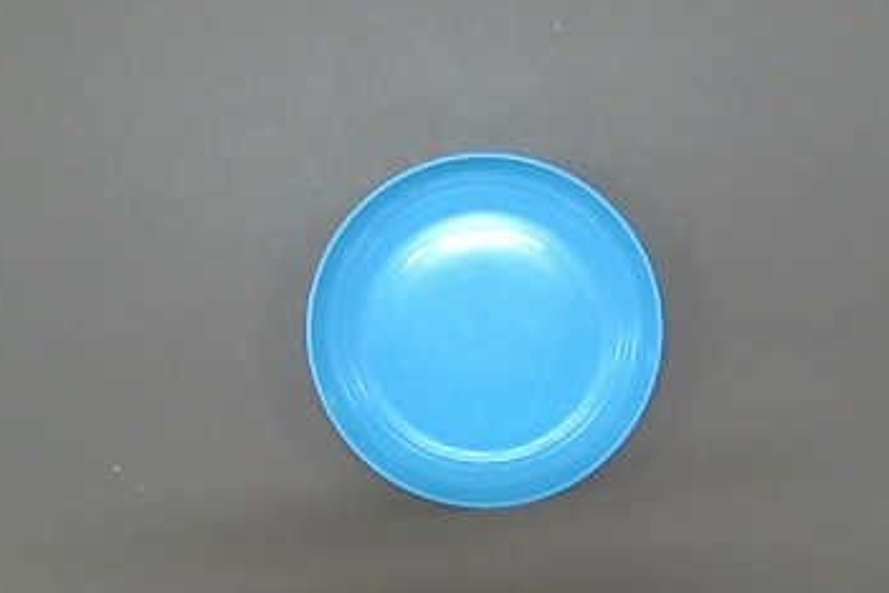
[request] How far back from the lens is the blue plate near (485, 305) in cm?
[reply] 56.3
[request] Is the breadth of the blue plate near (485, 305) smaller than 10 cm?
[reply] No
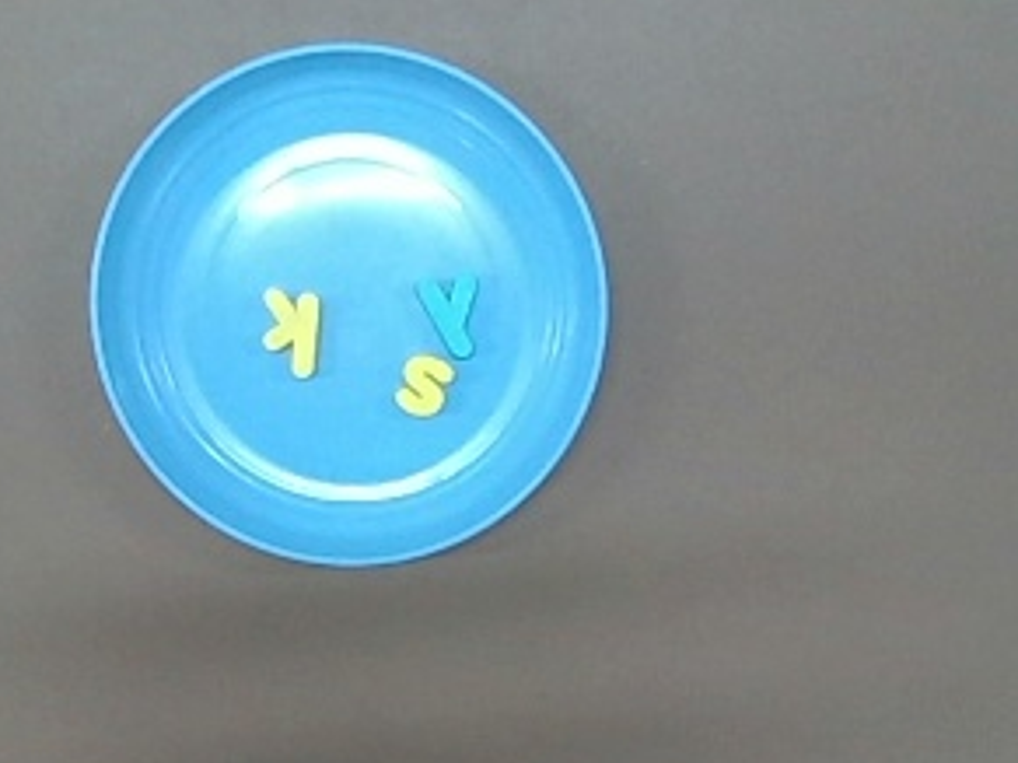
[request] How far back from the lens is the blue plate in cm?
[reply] 53.6
